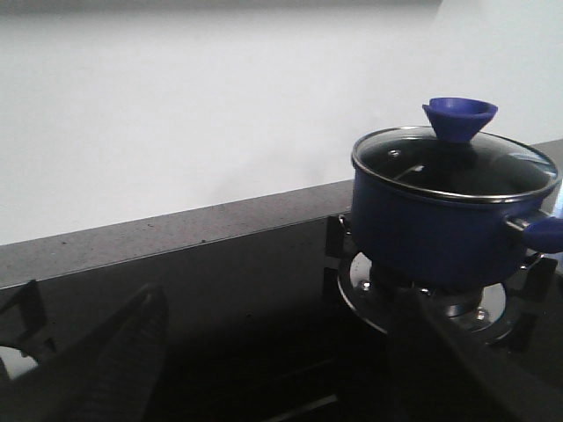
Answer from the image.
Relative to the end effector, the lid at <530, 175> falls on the right.
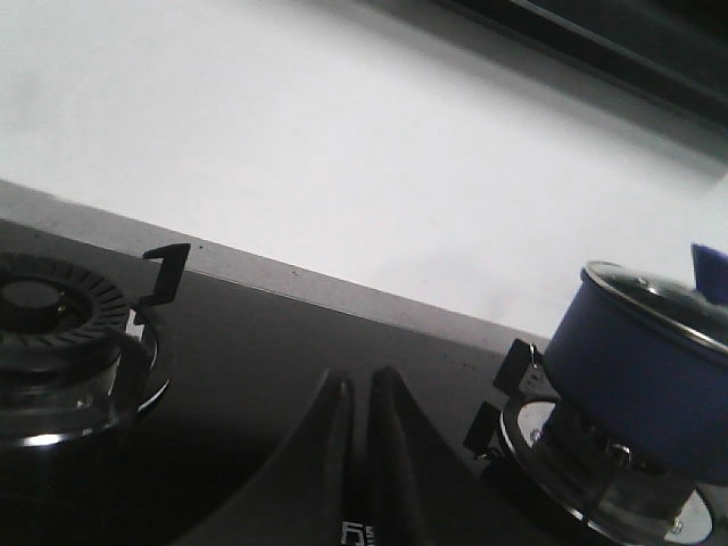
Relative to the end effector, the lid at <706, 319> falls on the right.
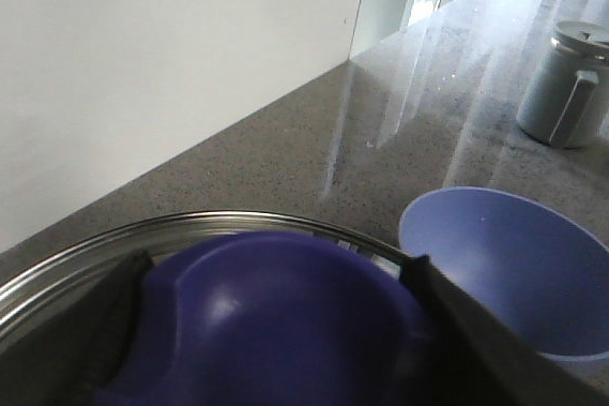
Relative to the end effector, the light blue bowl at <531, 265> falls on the right.
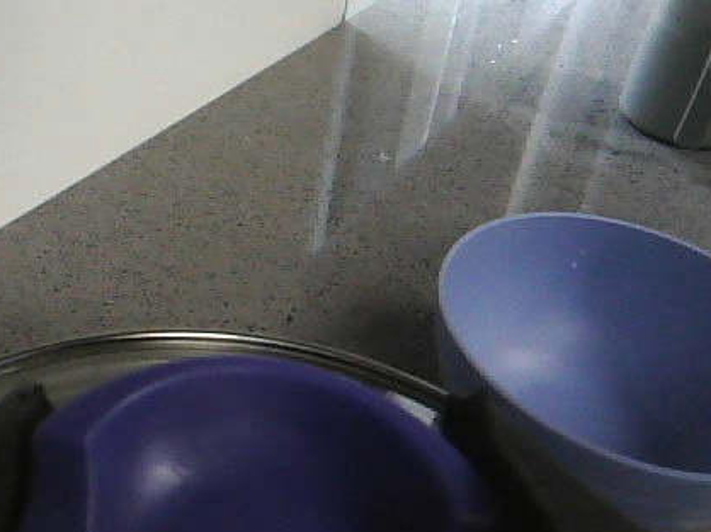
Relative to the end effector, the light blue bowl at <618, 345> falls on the right.
